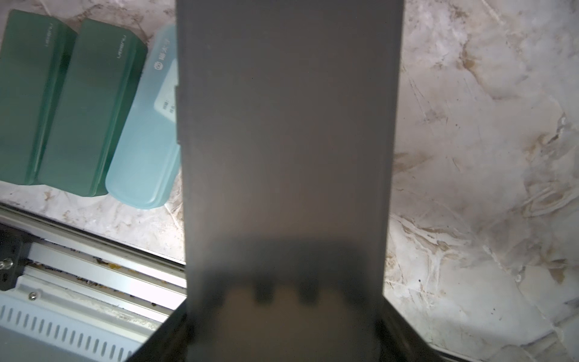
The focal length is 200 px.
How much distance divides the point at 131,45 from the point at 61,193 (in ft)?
0.671

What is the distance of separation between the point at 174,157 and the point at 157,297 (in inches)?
6.66

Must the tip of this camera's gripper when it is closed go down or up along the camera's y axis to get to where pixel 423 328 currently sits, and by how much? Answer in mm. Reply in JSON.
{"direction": "down", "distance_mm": 119}

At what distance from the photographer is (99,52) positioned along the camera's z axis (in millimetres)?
247

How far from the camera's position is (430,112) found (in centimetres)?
25.6

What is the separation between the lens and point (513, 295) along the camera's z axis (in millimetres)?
247

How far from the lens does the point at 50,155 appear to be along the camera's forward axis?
0.801ft

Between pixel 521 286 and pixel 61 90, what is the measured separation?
61.9cm

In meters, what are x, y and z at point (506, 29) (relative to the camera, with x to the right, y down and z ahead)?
(0.279, -0.178, 0.255)

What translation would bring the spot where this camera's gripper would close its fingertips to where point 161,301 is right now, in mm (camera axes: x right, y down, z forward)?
(-160, 95, 166)

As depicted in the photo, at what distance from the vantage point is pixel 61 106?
246mm

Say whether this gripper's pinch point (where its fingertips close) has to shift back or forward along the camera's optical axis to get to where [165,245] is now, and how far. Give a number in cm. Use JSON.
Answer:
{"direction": "forward", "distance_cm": 16.9}

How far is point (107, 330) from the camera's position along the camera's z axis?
0.853 feet

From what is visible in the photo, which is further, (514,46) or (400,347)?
(514,46)

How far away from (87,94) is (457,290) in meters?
0.505

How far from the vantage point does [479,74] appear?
0.255 meters

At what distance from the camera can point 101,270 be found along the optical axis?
0.871 feet

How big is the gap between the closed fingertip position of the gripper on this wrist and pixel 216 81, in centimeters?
8.9

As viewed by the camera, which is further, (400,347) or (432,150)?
(432,150)

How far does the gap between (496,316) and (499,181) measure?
6.06 inches

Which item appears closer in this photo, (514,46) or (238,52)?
(238,52)

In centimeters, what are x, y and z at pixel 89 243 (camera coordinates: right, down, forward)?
(-26.1, 7.9, 27.0)

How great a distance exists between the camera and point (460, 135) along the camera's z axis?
0.254m

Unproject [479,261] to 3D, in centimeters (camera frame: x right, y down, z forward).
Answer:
(23.9, 9.3, 24.9)

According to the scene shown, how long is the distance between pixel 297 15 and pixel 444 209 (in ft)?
0.928
